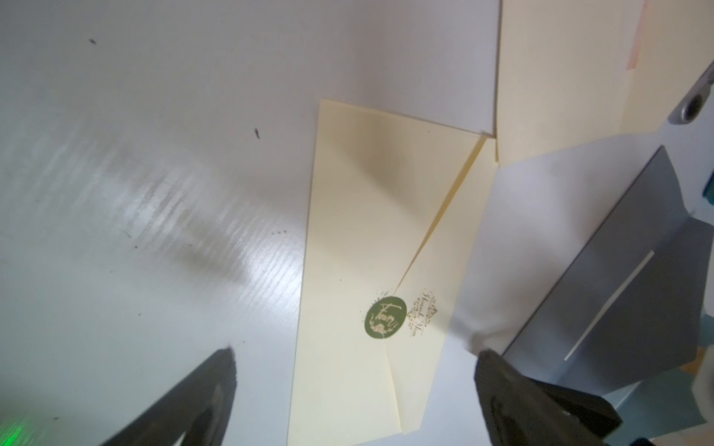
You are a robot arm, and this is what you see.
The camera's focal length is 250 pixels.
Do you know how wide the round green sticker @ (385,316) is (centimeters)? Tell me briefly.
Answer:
The width across the round green sticker @ (385,316) works out to 3.1 centimeters.
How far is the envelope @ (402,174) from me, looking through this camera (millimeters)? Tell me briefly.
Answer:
Seen from the camera, the envelope @ (402,174) lies at a depth of 135 millimeters.
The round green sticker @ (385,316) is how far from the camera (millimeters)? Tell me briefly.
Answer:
The depth of the round green sticker @ (385,316) is 163 millimeters.
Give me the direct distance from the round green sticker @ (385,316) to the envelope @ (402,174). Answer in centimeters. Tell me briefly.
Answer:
The estimated distance from the envelope @ (402,174) to the round green sticker @ (385,316) is 8.7 centimeters.
